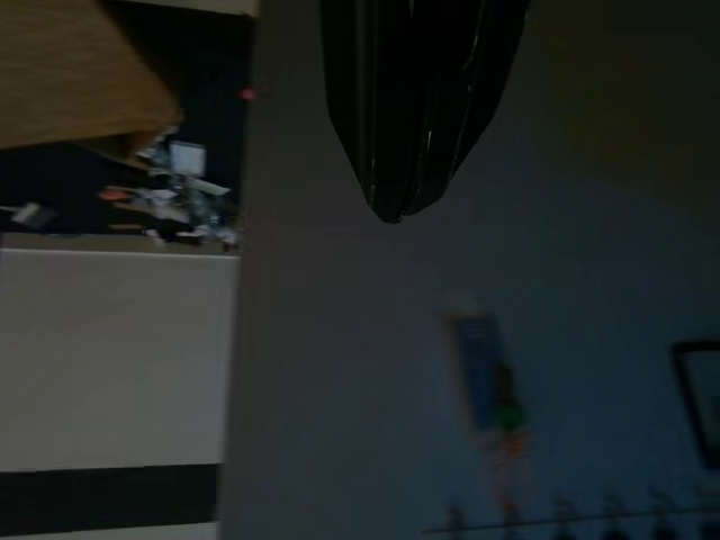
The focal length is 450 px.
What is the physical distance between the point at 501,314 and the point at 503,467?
11.6 centimetres

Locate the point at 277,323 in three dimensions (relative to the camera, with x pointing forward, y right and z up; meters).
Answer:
(0.325, -0.060, -0.036)

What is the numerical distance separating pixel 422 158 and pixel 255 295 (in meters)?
0.27

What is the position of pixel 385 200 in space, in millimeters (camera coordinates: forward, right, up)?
(95, 5, 16)

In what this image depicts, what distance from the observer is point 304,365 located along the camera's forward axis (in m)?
0.32

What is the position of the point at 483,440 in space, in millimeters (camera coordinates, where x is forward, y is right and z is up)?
(324, 89, -121)

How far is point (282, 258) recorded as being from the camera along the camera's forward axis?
346mm

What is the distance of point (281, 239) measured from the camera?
35.2 centimetres

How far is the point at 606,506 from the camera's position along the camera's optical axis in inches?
12.85

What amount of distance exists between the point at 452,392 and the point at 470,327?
54 mm

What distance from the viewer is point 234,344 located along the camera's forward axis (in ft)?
1.02

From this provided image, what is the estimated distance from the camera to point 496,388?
13.39 inches

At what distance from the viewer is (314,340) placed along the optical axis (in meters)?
0.33

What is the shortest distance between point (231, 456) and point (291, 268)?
138 mm

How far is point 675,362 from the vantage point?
0.38 meters

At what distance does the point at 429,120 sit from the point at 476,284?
314mm

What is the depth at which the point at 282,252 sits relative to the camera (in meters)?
0.35
